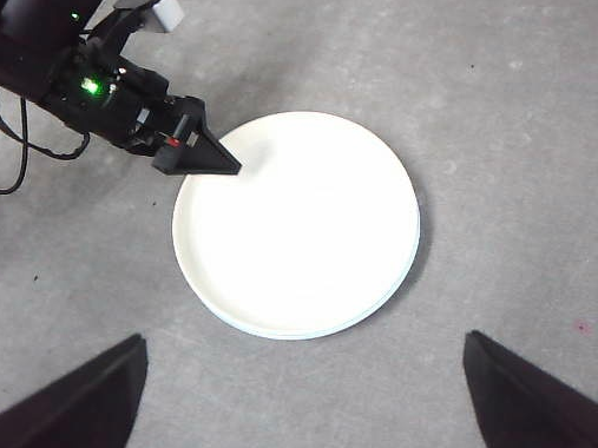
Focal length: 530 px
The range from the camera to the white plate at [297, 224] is 18.2 in.
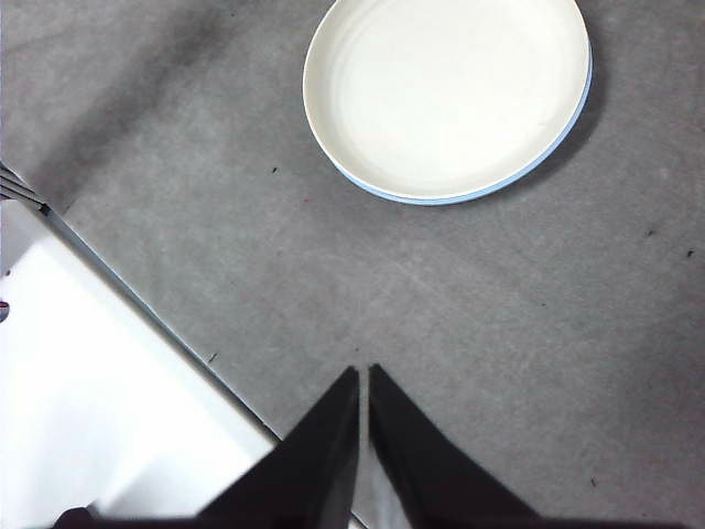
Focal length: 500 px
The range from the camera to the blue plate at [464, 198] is 13.2 in.
